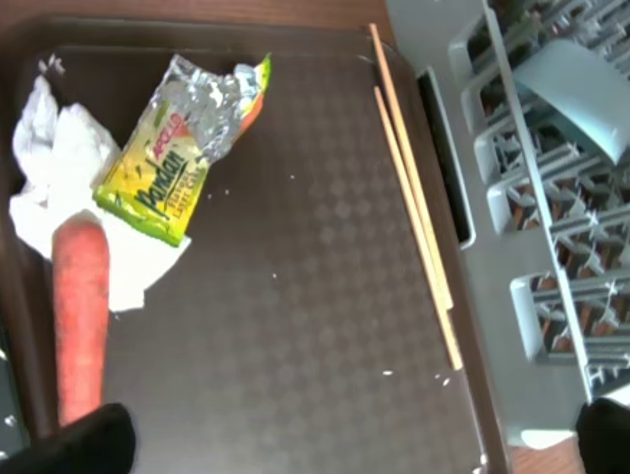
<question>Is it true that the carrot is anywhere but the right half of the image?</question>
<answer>yes</answer>
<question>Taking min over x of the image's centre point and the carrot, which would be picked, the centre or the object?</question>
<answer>the object</answer>
